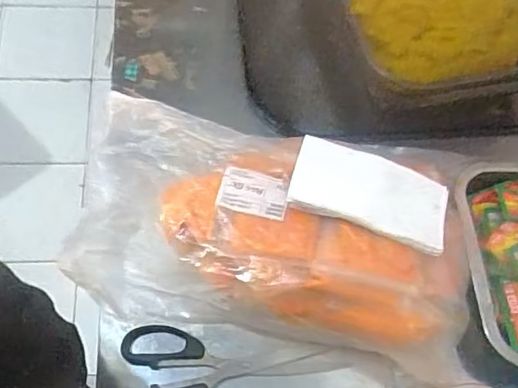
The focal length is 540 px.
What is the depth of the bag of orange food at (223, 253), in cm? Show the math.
Opposite edges: (85, 196), (464, 297)
True size ~ 34.6 cm
Apparent size = sqrt((464 - 85)**2 + (297 - 196)**2) = 392 px
Depth = focal length * true size / apparent size = 540 * 34.6 / 392 = 47.7 cm
